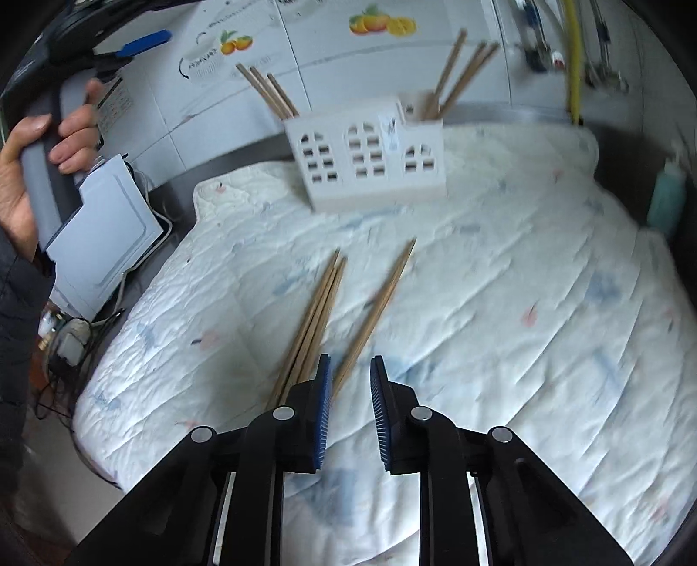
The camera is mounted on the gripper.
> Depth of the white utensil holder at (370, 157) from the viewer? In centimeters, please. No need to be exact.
It's 29 centimeters away.
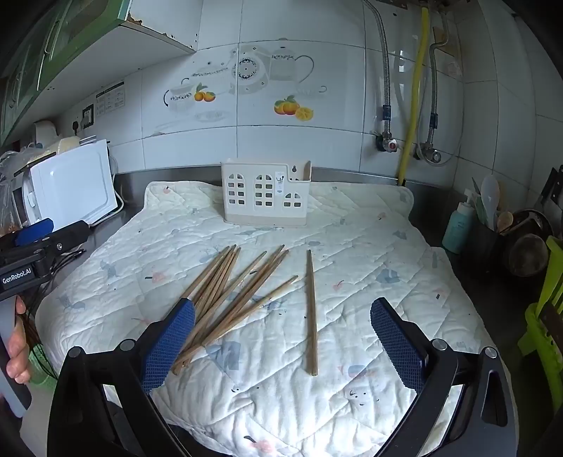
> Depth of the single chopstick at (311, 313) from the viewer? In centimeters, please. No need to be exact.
It's 27 centimeters away.
